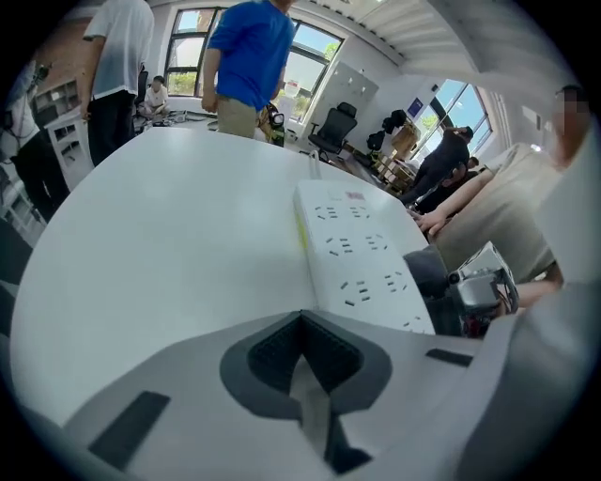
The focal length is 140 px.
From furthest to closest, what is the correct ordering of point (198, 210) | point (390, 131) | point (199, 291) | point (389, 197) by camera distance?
point (390, 131)
point (389, 197)
point (198, 210)
point (199, 291)

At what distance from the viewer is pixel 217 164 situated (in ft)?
0.618

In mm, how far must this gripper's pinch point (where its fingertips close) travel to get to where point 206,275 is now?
93

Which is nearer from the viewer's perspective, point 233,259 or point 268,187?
point 233,259

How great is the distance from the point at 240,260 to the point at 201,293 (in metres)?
0.046

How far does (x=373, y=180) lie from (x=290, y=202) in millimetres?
2772

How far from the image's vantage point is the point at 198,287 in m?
0.102

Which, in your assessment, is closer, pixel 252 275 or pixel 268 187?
pixel 252 275

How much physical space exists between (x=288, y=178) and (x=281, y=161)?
0.180ft

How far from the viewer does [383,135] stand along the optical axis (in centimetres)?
242.1

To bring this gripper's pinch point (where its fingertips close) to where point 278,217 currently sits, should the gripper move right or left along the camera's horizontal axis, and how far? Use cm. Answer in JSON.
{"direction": "left", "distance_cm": 3.5}

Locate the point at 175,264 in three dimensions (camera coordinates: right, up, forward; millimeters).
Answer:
(-111, -20, 102)

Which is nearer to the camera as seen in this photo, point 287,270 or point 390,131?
point 287,270

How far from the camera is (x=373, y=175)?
8.430ft

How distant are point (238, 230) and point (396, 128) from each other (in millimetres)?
4077

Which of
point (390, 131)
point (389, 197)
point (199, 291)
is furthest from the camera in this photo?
point (390, 131)

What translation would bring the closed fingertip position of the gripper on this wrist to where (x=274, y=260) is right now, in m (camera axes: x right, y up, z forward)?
(-0.034, 0.034, 0.034)

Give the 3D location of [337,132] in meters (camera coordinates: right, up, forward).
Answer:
(0.632, 1.823, 1.985)

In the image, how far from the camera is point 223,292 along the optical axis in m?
0.109

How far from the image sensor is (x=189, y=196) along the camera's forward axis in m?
0.144

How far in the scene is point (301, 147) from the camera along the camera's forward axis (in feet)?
8.579

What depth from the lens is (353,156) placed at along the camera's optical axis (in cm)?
290.9

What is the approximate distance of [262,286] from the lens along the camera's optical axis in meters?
0.125

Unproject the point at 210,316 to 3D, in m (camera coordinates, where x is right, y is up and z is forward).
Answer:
(-0.071, -0.059, 0.095)

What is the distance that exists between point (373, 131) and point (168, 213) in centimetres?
391.5

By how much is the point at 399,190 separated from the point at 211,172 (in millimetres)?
3329
